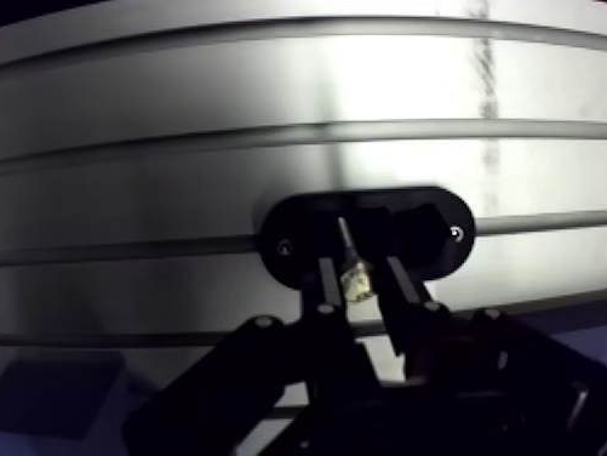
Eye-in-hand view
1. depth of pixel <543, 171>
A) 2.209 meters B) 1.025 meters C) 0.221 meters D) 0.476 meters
C) 0.221 meters
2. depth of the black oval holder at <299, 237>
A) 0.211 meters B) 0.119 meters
A) 0.211 meters
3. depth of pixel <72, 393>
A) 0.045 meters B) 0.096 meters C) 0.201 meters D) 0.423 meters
C) 0.201 meters
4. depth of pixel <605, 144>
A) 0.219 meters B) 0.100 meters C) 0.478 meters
A) 0.219 meters
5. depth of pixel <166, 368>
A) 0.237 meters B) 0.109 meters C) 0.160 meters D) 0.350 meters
A) 0.237 meters
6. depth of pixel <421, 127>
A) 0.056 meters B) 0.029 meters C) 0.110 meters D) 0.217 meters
D) 0.217 meters
